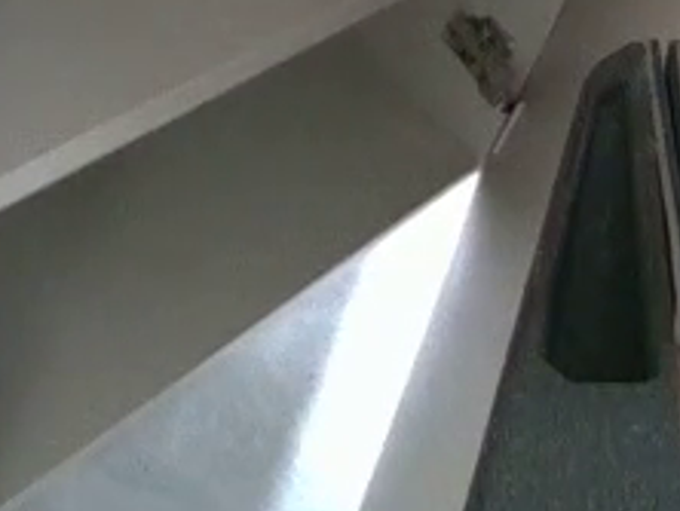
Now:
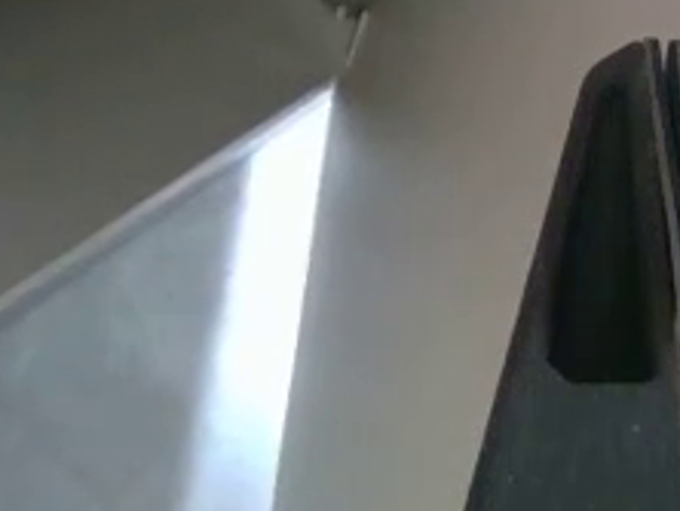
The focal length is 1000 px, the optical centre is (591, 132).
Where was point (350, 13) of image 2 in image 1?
[506, 107]
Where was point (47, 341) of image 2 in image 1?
[200, 421]
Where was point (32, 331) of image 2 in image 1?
[186, 412]
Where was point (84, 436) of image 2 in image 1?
out of view
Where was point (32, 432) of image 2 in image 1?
out of view
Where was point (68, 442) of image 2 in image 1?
out of view
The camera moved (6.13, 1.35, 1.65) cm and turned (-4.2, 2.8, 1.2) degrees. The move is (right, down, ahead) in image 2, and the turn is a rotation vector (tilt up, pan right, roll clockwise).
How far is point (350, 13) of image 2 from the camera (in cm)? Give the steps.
Match in image 1: (506, 107)
Lens distortion: small
Corrected for the turn = (506, 107) rotated by (4.2, -2.8, -1.2) degrees = (455, 35)
Disparity in x = 455 - 350 = 105 px
Pixels from centre = 455 - 591 = -136 px
Depth = (focal length * move right - pixels from centre * move ahead) / disparity = (1000 * 6.13 - (-136) * 1.65) / 105 = (6130 - (-224.4)) / 105 = 6354.4 / 105 = 60.5 cm
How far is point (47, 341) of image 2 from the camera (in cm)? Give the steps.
Match in image 1: (200, 421)
Lens distortion: small
Corrected for the turn = (200, 421) rotated by (4.2, -2.8, -1.2) degrees = (156, 357)
Disparity in x = 156 - 47 = 109 px
Pixels from centre = 156 - 591 = -435 px
Depth = (focal length * move right - pixels from centre * move ahead) / disparity = (1000 * 6.13 - (-435) * 1.65) / 109 = (6130 - (-717.75)) / 109 = 6847.75 / 109 = 62.8 cm
